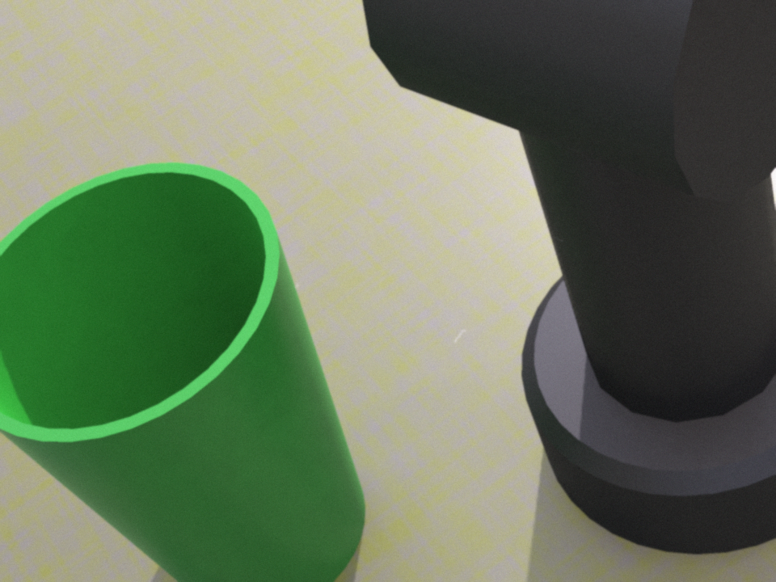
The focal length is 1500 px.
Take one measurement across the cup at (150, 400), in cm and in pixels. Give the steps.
Actual span ≈ 6.9 cm
Edge pixels: (15, 445), (315, 346)
Apparent span = √((315 - 15)² + (445 - 346)²) = 316 px
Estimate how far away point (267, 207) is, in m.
0.471
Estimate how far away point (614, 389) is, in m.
0.343
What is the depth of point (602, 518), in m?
0.358
